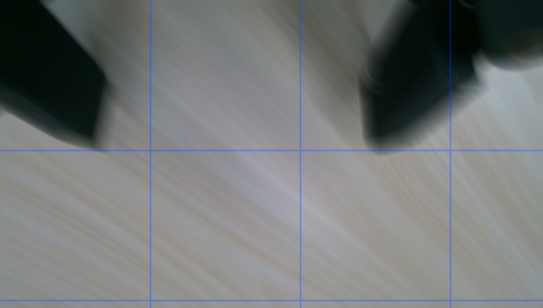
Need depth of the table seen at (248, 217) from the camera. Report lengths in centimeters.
12.5
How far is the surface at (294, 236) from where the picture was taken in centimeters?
13.1
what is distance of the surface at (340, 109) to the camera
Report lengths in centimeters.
10.4
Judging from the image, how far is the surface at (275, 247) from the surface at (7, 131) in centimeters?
11.2
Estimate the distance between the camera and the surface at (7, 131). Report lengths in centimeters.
10.6
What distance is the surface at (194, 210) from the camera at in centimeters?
12.3
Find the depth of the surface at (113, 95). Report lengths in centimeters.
10.0
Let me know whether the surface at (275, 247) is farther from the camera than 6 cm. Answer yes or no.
Yes
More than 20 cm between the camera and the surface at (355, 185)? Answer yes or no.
No
